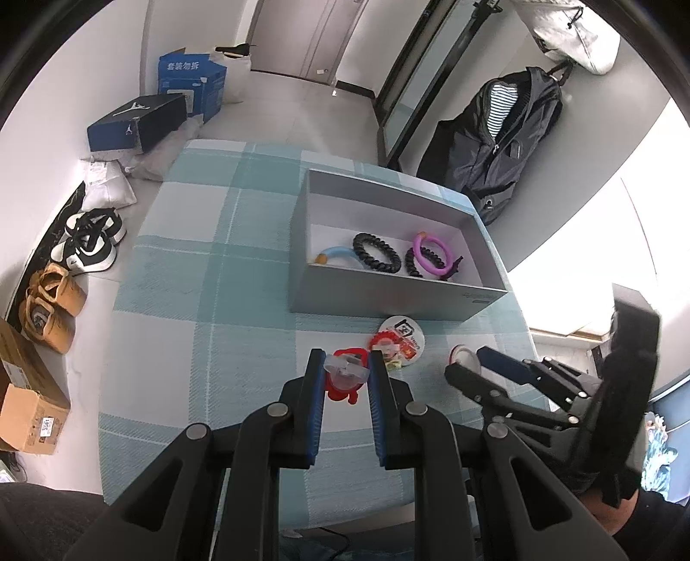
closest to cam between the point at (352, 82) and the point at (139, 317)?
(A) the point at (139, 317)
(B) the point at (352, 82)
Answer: A
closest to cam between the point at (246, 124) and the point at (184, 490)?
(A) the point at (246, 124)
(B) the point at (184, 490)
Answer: B
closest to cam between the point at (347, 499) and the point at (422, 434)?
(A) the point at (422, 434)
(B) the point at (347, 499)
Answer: A
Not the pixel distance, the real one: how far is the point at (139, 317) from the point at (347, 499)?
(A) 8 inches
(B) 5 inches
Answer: A
